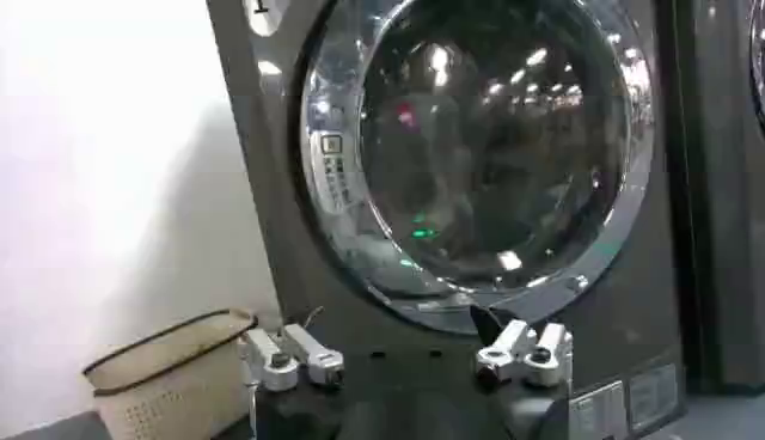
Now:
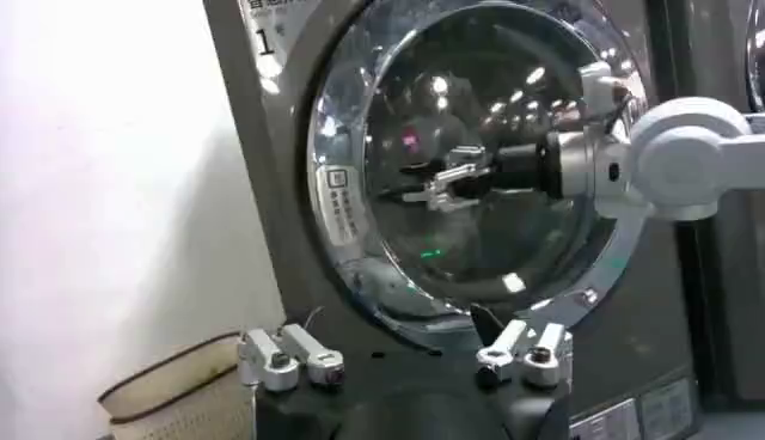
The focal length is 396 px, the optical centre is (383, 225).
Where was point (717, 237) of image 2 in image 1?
[712, 227]
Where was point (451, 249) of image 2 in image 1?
[446, 228]
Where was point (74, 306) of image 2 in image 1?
[61, 278]
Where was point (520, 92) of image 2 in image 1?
[521, 73]
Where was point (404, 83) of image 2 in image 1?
[402, 56]
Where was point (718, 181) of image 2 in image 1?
moved
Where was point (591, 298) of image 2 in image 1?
[581, 283]
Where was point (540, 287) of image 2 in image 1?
[536, 266]
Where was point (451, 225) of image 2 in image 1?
[446, 204]
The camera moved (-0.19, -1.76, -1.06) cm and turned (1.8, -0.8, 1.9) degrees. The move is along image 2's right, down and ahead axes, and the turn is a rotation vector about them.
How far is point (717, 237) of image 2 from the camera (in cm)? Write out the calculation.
Same point in image 1: (712, 227)
Lens distortion: small
With the camera's turn undone = (712, 227) rotated by (-1.8, 0.8, -1.9) degrees = (722, 228)
Parallax in y = 228 − 237 = -9 px, too small to triangulate
Estimated depth ≈ 72.2 cm
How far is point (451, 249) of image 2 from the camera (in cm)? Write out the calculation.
Same point in image 1: (446, 228)
Lens distortion: small
With the camera's turn undone = (446, 228) rotated by (-1.8, 0.8, -1.9) degrees = (452, 238)
Parallax in y = 238 − 249 = -11 px
Pixels from centre = 238 − 225 = 13 px
Depth = (focal length × move down − pixels from centre × move ahead) / parallax = (396 × (-1.76) − 13 × (-1.06)) / (-11) = (-696.96 − (-13.78)) / (-11) = -683.18 / (-11) = 62.1 cm
